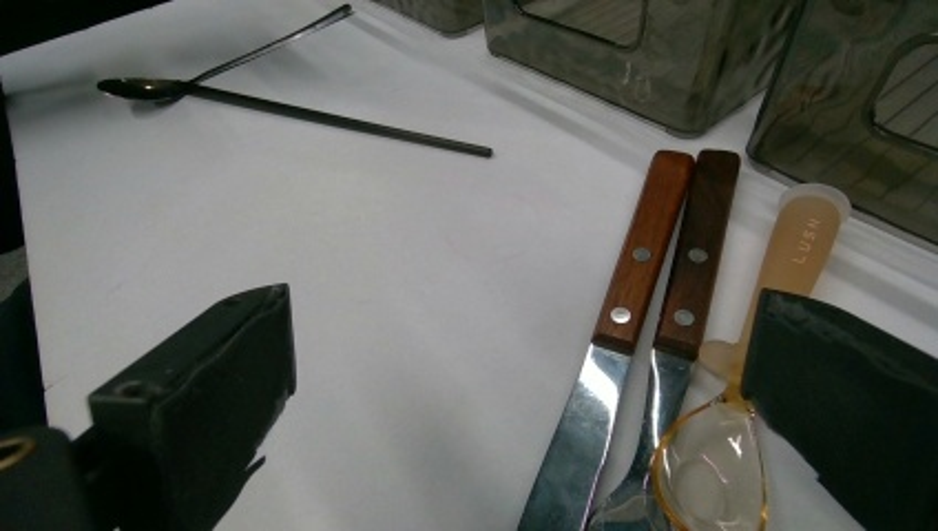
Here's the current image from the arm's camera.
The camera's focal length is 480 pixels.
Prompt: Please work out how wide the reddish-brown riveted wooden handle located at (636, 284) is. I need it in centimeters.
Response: 1.3

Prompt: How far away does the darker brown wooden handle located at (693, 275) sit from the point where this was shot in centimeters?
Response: 15.5

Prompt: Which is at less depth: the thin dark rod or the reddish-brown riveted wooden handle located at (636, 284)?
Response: reddish-brown riveted wooden handle

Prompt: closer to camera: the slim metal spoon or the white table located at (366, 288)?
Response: white table

